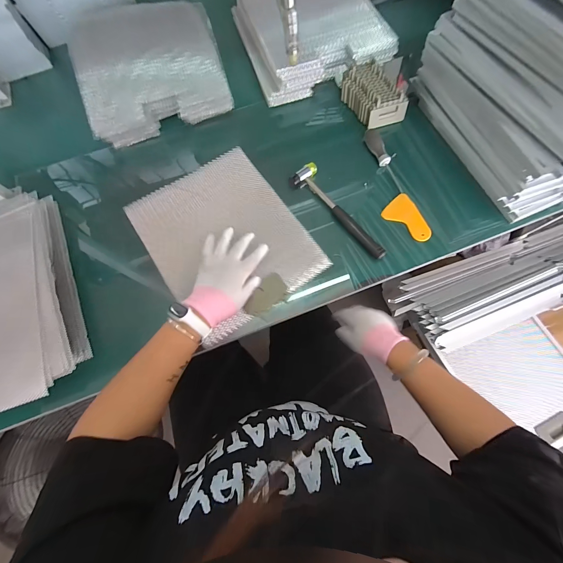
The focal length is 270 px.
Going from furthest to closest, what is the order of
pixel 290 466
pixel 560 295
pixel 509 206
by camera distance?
pixel 560 295
pixel 509 206
pixel 290 466

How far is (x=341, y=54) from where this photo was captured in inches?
23.45

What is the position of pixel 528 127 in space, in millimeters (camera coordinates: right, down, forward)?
(390, -243, 419)

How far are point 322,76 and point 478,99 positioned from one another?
0.320 meters

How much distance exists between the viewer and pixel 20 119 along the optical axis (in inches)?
26.54

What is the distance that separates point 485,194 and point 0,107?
1.116 meters

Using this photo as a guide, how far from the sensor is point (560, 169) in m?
0.401

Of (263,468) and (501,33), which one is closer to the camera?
(263,468)

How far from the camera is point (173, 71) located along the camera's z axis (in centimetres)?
54.8

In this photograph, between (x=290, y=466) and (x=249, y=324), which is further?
(x=249, y=324)

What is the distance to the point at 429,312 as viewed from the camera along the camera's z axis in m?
0.638

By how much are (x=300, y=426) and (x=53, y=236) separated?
55.7cm

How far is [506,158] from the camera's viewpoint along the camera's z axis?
1.517 feet

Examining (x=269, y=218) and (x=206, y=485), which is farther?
(x=269, y=218)

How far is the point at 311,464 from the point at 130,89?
71.3cm

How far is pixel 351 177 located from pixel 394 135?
189 mm

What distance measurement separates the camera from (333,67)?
60.8 centimetres

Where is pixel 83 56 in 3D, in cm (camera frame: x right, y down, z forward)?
(-39.8, -45.1, 53.1)

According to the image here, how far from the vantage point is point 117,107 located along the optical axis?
0.526 meters

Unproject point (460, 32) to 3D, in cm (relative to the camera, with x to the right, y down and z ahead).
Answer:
(30.1, -41.9, 44.5)

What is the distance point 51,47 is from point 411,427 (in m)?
1.282

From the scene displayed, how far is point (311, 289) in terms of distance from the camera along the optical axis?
45.86 inches

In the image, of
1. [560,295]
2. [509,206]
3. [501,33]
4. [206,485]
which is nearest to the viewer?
[206,485]
